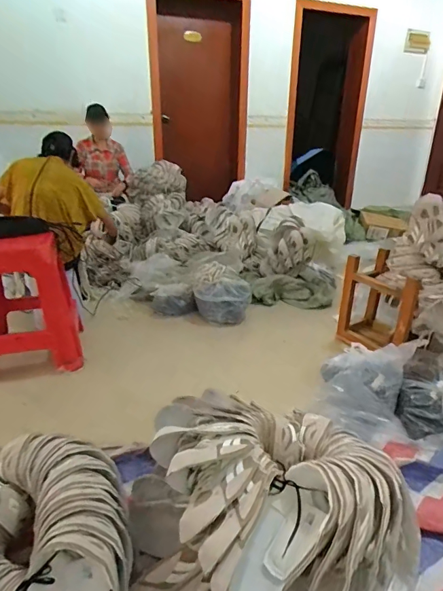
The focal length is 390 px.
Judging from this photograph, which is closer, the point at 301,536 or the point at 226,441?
the point at 301,536

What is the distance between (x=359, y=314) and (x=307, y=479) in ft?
4.023

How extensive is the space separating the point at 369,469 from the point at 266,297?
4.336 ft

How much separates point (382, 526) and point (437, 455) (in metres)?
0.531

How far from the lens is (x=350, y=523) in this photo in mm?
641

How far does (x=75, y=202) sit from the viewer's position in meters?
1.648

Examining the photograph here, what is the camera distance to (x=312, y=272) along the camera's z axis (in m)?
2.085

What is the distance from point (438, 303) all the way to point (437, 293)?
0.034m

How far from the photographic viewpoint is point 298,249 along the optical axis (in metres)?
2.044

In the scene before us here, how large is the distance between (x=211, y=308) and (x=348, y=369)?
2.419 feet

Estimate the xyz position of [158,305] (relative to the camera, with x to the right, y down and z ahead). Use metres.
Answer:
(-0.301, 0.047, 1.886)

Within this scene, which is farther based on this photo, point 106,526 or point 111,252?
point 111,252

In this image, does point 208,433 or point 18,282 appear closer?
point 208,433

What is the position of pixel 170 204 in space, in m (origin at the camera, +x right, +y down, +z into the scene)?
(-0.360, -0.642, 2.761)

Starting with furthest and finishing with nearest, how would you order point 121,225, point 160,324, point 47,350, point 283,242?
point 121,225 → point 283,242 → point 160,324 → point 47,350

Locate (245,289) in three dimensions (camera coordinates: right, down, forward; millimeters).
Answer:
(112, -30, 1818)

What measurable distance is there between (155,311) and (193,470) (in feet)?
3.842

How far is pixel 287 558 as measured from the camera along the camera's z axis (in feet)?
2.177

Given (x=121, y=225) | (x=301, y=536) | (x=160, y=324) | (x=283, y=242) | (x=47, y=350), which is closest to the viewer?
(x=301, y=536)

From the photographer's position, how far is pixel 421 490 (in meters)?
0.995

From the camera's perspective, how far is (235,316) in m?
1.748

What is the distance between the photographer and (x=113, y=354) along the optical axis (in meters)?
1.681

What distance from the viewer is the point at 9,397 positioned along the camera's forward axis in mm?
1388
